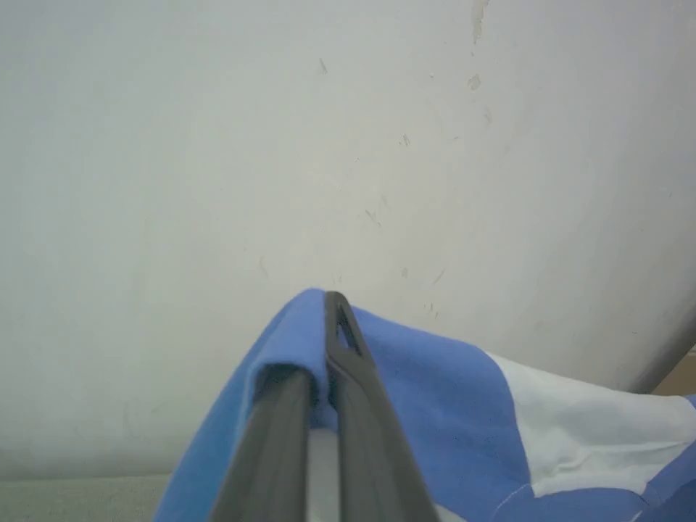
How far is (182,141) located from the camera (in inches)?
13.13

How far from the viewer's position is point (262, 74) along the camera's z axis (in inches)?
13.05

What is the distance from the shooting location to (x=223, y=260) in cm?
40.5

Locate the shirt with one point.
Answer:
(590, 435)

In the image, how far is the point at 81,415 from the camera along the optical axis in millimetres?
437

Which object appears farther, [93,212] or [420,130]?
[420,130]

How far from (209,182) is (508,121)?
36.3cm

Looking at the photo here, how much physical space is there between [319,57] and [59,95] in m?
0.231

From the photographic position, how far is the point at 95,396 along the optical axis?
17.02 inches

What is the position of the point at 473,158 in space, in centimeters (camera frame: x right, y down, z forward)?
(15.8, -12.9, 45.4)

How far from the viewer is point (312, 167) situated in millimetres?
390

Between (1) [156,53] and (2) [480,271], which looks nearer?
(1) [156,53]

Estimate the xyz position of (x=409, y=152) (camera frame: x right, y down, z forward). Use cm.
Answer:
(7.2, -12.7, 42.2)

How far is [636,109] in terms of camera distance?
51.0cm

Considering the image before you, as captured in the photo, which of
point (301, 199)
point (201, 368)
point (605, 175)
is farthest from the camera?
point (605, 175)

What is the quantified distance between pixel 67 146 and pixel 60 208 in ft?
0.200

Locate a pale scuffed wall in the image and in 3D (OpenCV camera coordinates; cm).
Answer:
(235, 144), at (-11.3, -11.6, 35.1)

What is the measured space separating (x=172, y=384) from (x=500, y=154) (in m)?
0.522

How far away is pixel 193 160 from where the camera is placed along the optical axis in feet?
1.131
